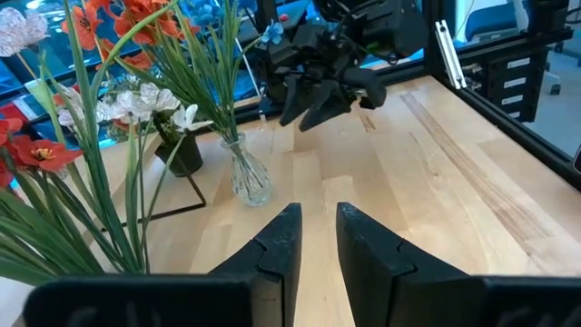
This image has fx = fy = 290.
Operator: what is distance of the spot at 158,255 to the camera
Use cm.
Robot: 43.6
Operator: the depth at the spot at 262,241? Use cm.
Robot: 7.5
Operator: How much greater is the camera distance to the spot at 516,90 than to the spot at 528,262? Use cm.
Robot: 38.6
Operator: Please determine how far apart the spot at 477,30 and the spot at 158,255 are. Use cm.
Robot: 224.6
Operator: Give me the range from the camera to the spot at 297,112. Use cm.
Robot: 45.7
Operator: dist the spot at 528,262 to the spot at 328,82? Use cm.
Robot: 30.3
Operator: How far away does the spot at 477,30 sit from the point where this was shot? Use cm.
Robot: 188.0
